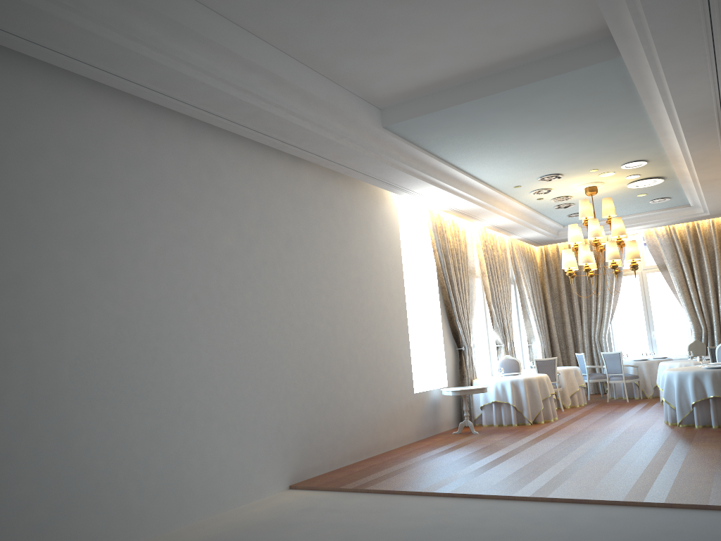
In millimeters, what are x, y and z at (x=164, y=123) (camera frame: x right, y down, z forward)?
(-2040, -1527, 6495)

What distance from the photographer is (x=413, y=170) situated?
9.29 m

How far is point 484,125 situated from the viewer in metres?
8.22

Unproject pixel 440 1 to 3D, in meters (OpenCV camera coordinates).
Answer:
(0.72, -2.44, 5.66)

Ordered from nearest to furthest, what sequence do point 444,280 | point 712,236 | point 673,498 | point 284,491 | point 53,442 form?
1. point 53,442
2. point 673,498
3. point 284,491
4. point 444,280
5. point 712,236

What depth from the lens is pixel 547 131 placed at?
341 inches

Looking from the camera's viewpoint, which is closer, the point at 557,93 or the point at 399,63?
the point at 399,63

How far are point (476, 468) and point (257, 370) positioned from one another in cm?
287

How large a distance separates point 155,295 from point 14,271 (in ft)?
4.54

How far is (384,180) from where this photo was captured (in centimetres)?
950

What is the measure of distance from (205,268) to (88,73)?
7.31 feet

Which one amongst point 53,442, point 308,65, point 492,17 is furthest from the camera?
point 308,65

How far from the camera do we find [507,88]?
717cm

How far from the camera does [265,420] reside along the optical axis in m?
7.18

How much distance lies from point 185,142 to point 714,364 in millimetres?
8809

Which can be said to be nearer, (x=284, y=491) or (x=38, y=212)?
(x=38, y=212)

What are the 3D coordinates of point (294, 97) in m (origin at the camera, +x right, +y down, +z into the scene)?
(-0.71, -1.86, 6.72)

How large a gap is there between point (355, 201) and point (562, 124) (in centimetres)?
319

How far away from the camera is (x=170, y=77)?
564 cm

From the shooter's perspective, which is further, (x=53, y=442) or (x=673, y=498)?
(x=673, y=498)

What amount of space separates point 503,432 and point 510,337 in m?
4.04

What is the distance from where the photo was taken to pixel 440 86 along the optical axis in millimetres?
7482

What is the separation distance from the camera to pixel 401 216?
477 inches
